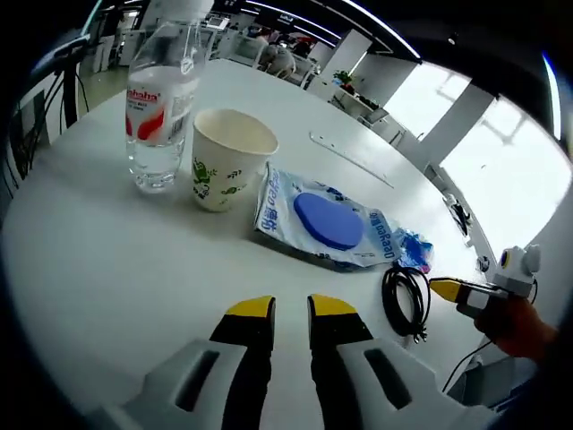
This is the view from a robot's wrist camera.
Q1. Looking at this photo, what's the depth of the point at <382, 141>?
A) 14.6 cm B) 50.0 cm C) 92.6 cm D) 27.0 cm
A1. C) 92.6 cm

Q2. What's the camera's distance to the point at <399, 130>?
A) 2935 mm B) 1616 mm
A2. A) 2935 mm

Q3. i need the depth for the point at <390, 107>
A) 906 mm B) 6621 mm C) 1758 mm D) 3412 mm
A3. D) 3412 mm

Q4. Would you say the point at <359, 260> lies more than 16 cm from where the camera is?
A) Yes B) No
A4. A) Yes

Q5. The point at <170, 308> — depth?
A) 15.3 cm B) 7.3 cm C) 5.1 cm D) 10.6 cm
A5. D) 10.6 cm

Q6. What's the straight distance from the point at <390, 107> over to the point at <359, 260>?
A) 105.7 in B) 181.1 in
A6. B) 181.1 in

